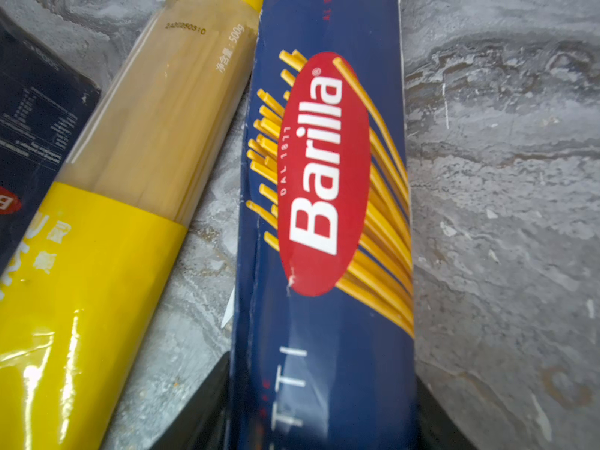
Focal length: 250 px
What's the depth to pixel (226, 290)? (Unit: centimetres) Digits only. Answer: 12.5
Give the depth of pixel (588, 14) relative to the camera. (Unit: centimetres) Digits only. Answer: 12.7
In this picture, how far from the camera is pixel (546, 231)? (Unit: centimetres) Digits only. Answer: 10.3
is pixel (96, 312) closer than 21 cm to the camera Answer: Yes.
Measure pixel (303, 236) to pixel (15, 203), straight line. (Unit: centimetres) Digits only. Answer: 18.5
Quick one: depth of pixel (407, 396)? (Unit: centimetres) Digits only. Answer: 6.6
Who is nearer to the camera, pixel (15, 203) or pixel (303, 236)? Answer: pixel (303, 236)
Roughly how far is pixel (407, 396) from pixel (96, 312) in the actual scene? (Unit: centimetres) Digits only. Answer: 12.3
